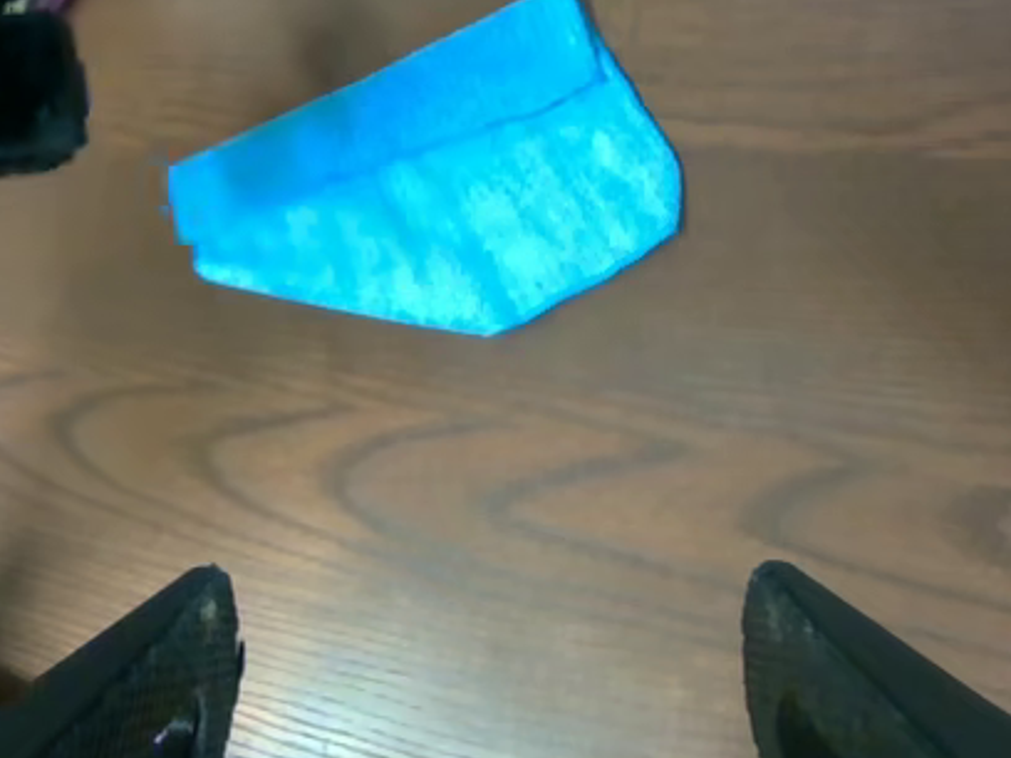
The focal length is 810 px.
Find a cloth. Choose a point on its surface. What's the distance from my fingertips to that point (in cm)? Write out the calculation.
Where the fingertips would meet: at (476, 626), depth: about 9.5 cm
Cloth: at (439, 199), depth: about 51.0 cm
Forward = object depth - fingertip depth = 51.0 - 9.5 = 41.5 cm
Right of the fingertips: about -2.4 cm
Down from the fingertips: about -11.8 cm
Straight-line distance = sqrt(forward^2 + right^2 + down^2) = sqrt(41.5^2 + (-2.4)^2 + (-11.8)^2) = 43.2 cm
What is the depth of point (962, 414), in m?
0.392
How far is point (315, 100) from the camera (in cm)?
57.5
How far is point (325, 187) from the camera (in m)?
0.537
